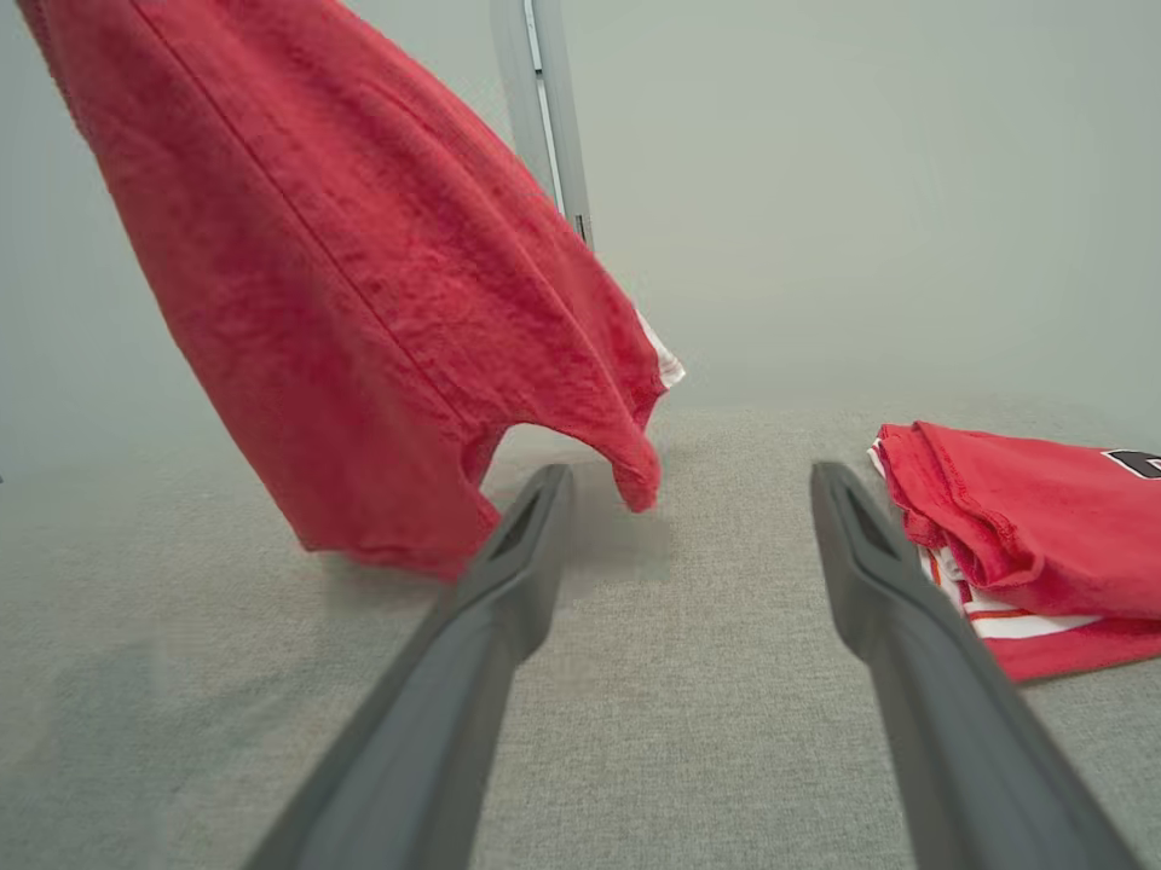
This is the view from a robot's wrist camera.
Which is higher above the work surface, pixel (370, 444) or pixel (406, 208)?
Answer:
Pixel (406, 208)
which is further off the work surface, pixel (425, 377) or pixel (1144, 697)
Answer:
Pixel (425, 377)
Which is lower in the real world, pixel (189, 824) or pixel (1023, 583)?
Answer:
Pixel (189, 824)
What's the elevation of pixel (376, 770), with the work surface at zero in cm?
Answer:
17.2 centimeters
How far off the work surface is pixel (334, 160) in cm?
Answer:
21.5 centimeters
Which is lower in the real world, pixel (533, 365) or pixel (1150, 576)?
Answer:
Pixel (1150, 576)
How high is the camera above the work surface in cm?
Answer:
22.7 centimeters
